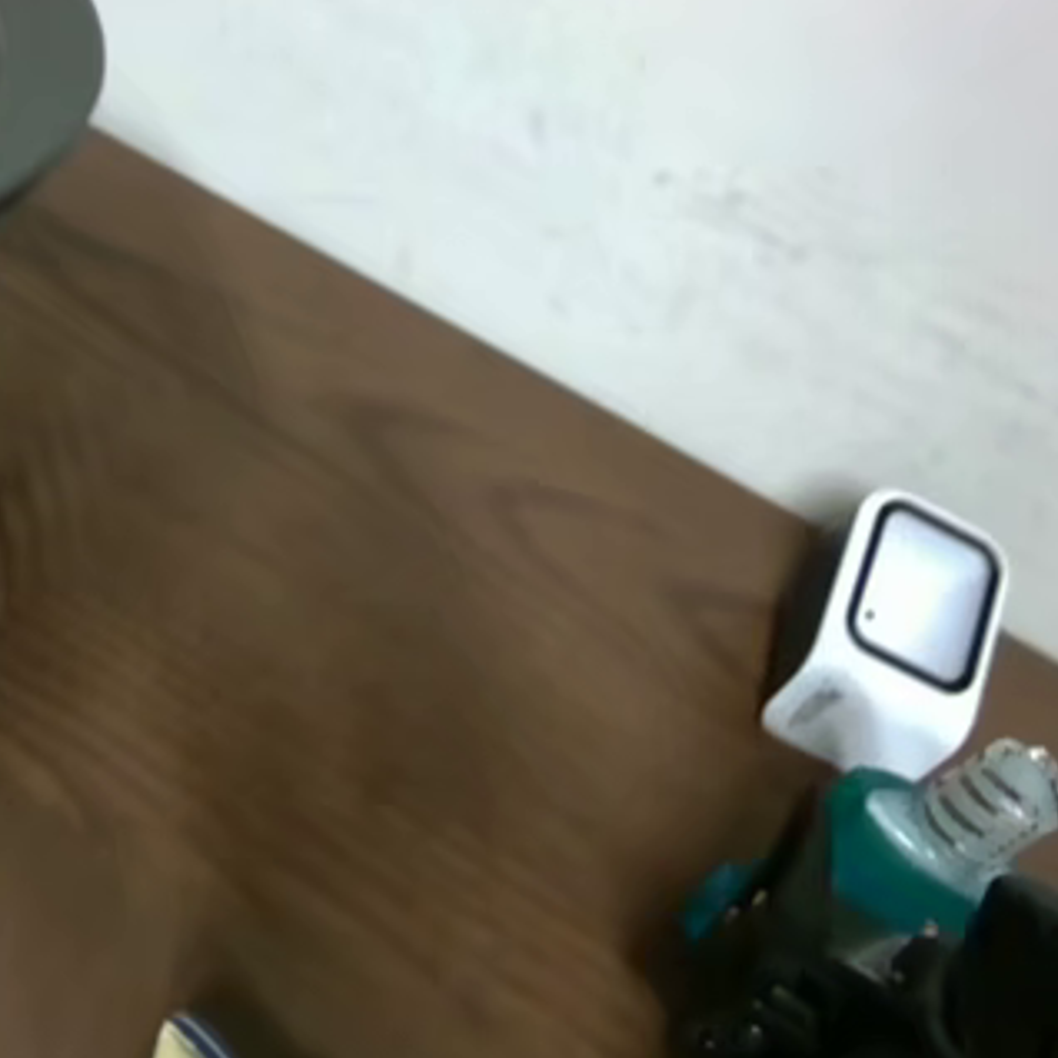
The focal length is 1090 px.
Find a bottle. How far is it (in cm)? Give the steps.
Location: (933, 836)
Opposite edges: (831, 877), (1056, 830)
Apparent span = √((1056 - 831)² + (877 - 830)²) = 230 px
Actual span ≈ 7.4 cm
Depth = focal length · actual span / apparent span = 1090 · 7.4 / 230 = 35.1 cm
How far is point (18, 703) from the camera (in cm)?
42.8
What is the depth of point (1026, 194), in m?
0.472
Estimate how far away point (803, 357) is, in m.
0.568
